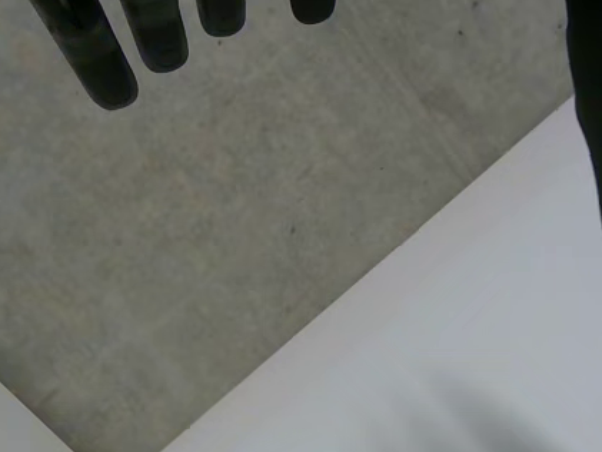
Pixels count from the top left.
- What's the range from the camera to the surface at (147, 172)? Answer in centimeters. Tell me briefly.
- 64.0 centimetres.
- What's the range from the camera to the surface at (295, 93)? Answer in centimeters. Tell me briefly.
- 65.1 centimetres.
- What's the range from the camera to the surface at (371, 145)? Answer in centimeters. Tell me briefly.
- 66.8 centimetres.
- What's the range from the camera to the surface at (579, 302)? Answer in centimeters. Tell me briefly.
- 37.2 centimetres.
